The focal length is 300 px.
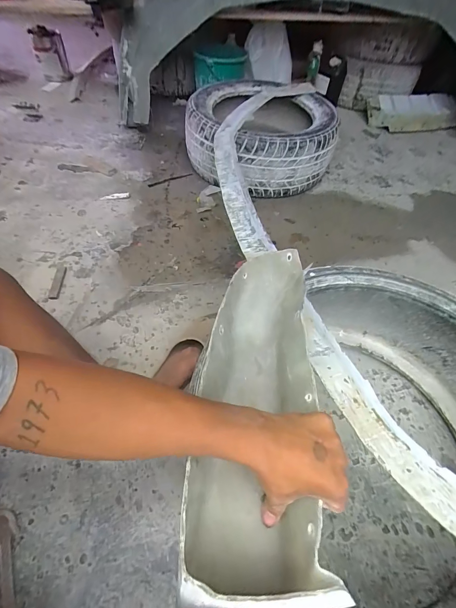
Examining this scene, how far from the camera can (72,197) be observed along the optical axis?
3.666ft

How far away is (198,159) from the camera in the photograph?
1215 millimetres

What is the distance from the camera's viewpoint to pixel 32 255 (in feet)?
3.143

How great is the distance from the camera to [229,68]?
152.7 centimetres

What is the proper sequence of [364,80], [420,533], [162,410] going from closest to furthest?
1. [162,410]
2. [420,533]
3. [364,80]

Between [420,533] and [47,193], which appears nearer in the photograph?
[420,533]

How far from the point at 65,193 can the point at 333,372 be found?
1.152m

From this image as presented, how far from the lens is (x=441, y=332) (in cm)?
69.5

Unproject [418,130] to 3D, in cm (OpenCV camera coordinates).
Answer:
(106.5, -97.2, 170.5)

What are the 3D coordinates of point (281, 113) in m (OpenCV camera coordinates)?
(0.234, -0.828, 1.325)

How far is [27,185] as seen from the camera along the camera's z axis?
1.173 metres

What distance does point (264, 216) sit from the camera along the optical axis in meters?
1.167

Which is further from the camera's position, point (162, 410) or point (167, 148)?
point (167, 148)

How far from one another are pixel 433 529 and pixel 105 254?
1055mm

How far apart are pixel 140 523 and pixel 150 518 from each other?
0.74 inches

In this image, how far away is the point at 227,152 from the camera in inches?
36.94

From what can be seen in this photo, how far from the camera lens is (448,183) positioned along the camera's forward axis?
1.414 metres

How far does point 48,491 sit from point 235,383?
17.12 inches

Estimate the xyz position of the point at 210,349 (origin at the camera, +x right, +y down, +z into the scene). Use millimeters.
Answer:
(-22, 56, 375)

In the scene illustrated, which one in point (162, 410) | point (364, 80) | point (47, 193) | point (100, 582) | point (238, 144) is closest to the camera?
point (162, 410)

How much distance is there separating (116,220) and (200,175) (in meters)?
0.398

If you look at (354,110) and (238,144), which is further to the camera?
(354,110)

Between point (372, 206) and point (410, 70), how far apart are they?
1.130 metres
